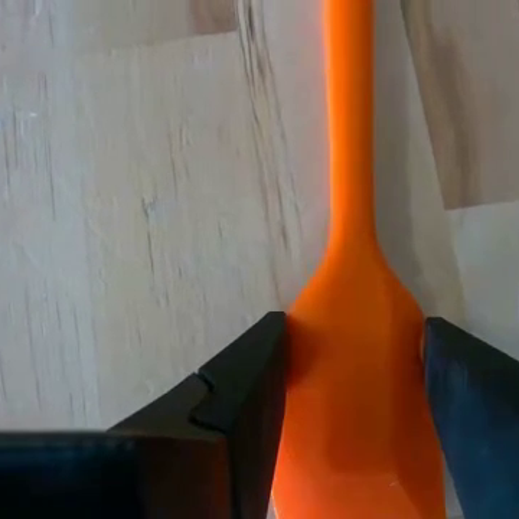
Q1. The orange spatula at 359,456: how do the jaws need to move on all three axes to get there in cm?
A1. Looks like 0.0 centimetres to the right, 1.6 centimetres down and 1.9 centimetres back.

